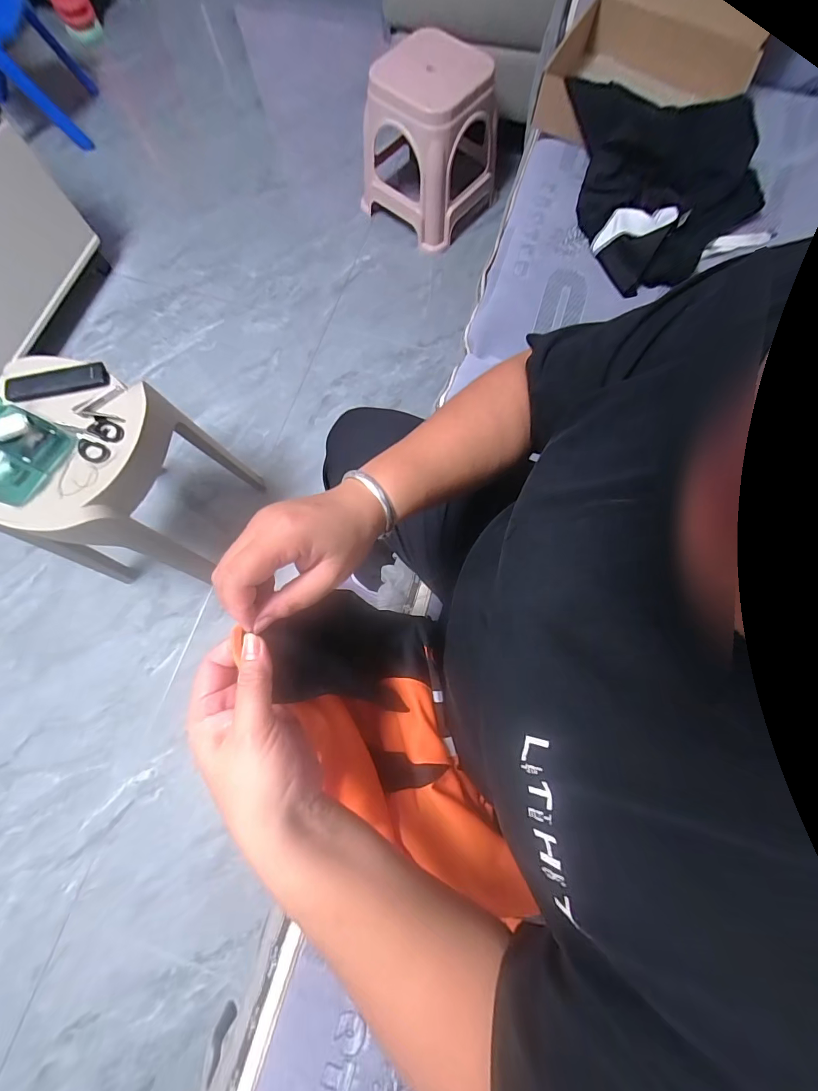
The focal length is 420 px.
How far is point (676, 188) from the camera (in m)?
0.653
